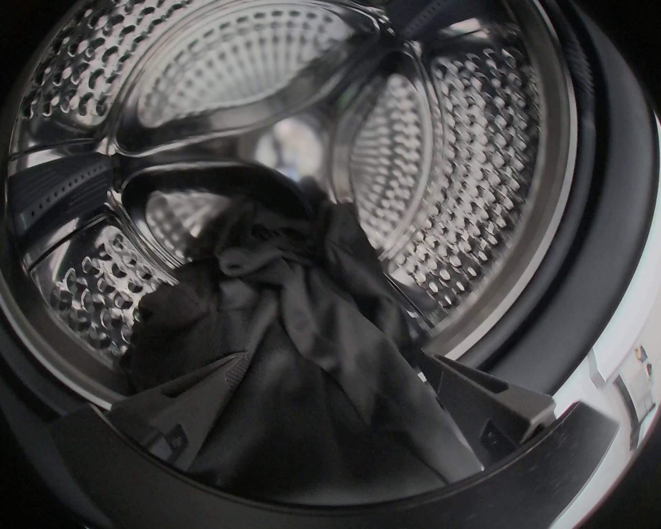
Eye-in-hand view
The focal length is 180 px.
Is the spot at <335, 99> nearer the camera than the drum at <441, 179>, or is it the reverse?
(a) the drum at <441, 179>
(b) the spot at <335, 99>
(b)
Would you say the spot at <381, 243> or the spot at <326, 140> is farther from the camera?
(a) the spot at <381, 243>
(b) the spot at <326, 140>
(a)
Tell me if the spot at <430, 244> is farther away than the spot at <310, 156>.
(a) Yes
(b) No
(a)
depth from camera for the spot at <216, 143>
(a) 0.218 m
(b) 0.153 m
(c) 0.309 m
(b)
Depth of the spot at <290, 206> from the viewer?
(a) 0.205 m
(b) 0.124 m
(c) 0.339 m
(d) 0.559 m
(a)
